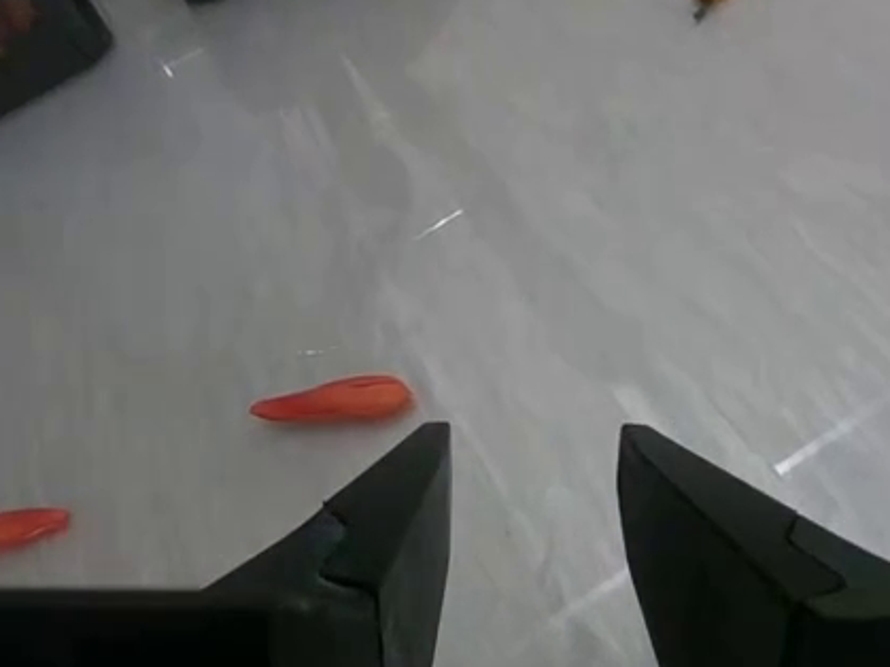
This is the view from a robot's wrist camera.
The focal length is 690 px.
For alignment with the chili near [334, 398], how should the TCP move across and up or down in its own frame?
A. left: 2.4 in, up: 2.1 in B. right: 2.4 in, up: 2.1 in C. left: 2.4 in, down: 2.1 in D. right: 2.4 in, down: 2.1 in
C. left: 2.4 in, down: 2.1 in
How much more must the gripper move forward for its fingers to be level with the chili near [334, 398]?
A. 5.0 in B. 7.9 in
A. 5.0 in
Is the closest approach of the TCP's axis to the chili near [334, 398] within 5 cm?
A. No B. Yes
A. No
